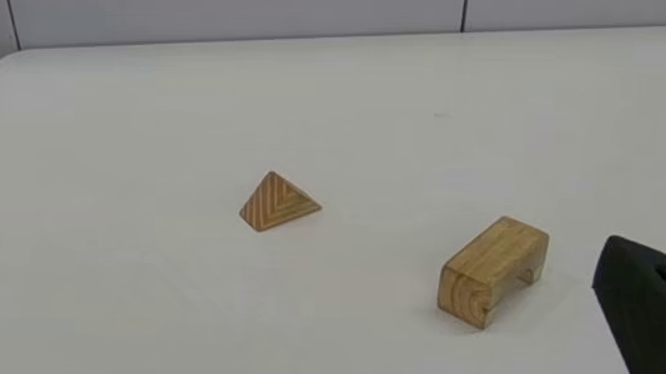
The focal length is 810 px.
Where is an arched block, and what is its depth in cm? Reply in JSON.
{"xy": [490, 271], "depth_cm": 40.8}
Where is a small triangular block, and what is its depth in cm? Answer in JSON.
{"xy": [279, 203], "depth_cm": 50.4}
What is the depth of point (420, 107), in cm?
60.7
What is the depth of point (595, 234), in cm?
48.0
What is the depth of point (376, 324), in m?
0.43
